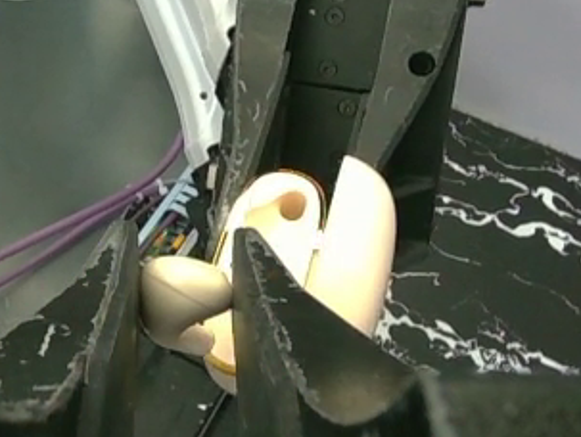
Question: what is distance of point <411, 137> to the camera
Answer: 0.241 metres.

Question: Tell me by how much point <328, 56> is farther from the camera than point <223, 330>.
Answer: 0.080 metres.

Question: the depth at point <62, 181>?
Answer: 0.658 metres.

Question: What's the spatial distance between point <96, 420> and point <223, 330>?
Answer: 0.093 metres.

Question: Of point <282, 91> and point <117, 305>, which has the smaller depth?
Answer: Point <117, 305>.

